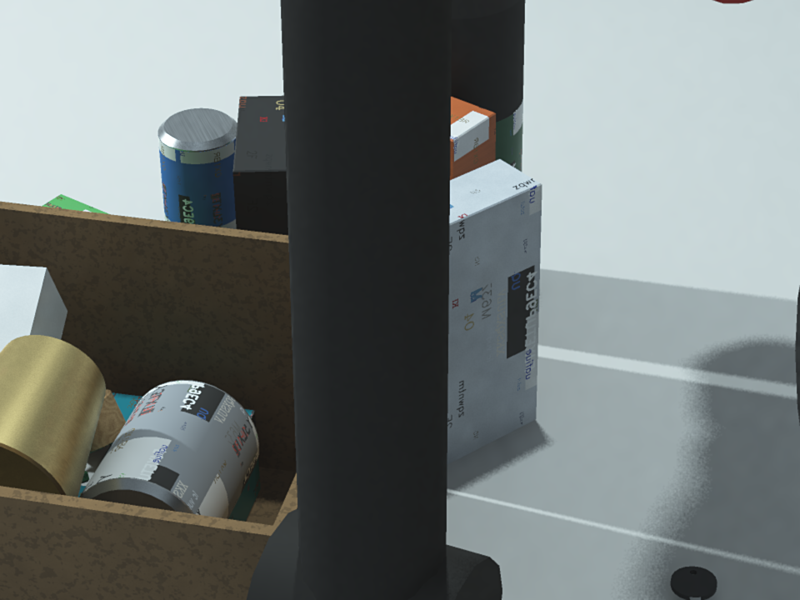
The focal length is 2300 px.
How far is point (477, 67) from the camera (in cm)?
142.8
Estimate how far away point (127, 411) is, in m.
1.363
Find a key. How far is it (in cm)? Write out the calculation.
Location: (693, 583)
Edges: (671, 583), (717, 583)
Span in pixels = 717 - 671 = 46 px
Actual span ≈ 2.6 cm
Depth = focal length · actual span / span in pixels = 2300 · 2.6 / 46 = 130.0 cm
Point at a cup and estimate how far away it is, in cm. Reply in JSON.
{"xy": [47, 414], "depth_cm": 115.6}
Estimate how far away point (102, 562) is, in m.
1.135
